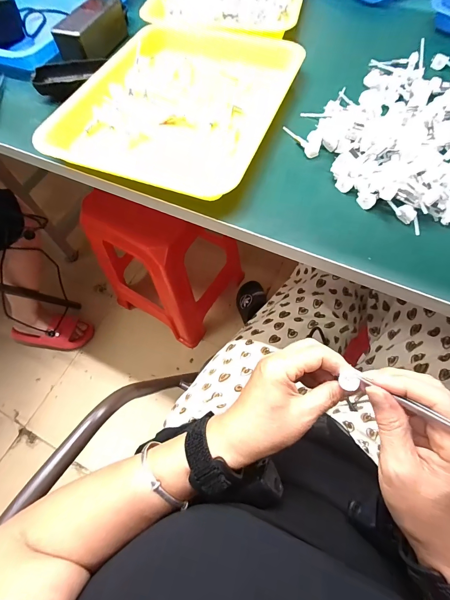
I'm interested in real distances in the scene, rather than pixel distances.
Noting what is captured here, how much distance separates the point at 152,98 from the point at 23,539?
52.0 centimetres

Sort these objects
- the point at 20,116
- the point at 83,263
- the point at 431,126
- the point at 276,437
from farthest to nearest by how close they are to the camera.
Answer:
the point at 83,263 → the point at 20,116 → the point at 431,126 → the point at 276,437

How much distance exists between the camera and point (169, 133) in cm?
39.9

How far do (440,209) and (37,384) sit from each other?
1.168 m

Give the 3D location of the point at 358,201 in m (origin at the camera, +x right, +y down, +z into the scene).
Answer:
(0.149, -0.110, 0.331)

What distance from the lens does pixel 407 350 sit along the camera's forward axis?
43.1 cm

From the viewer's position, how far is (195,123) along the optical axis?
39.9cm

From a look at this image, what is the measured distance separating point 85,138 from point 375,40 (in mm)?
472

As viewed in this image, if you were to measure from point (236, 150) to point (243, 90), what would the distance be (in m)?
0.120

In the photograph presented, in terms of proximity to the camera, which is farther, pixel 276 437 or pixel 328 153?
pixel 328 153

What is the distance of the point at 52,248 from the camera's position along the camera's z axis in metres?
1.147

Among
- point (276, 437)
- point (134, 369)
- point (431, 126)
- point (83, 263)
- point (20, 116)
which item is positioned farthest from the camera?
point (83, 263)

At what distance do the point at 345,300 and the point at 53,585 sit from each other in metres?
0.499

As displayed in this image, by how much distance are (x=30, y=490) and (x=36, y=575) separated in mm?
114

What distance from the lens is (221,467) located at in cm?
24.1

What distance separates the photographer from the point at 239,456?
0.791 feet

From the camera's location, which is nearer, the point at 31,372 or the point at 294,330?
the point at 294,330

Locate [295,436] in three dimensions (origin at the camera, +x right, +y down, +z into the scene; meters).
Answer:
(0.058, 0.113, 0.244)

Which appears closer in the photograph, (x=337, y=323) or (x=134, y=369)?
(x=337, y=323)

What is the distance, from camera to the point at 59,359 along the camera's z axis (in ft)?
3.382

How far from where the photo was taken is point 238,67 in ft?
1.447

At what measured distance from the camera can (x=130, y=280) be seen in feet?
3.669

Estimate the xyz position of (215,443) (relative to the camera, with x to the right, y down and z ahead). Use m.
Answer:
(-0.008, 0.121, 0.249)
